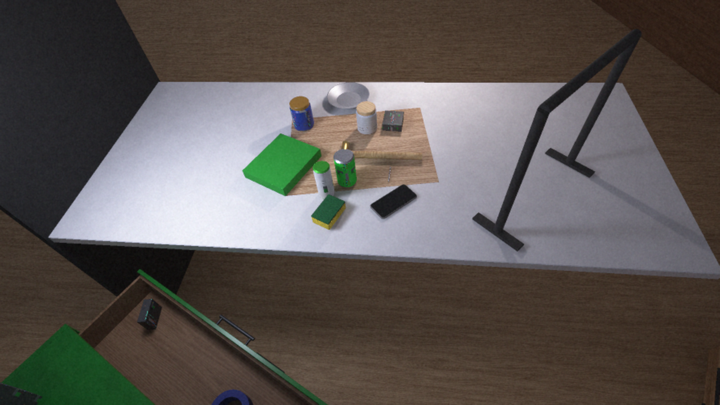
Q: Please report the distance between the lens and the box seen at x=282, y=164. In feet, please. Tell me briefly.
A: 4.3 feet from the camera.
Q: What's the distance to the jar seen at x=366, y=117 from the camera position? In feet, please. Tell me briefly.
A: Around 4.5 feet.
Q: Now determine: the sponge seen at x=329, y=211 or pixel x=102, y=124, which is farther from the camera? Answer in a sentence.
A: My answer is pixel x=102, y=124.
